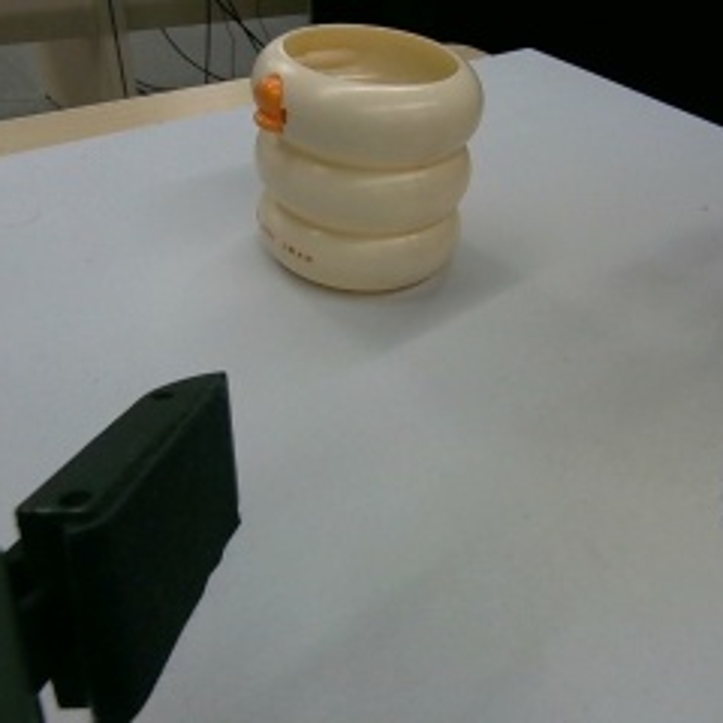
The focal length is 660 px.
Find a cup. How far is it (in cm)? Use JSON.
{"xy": [366, 149], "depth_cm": 26.7}
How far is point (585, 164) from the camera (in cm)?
47.1
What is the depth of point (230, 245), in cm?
34.5
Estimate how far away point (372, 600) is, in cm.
21.0
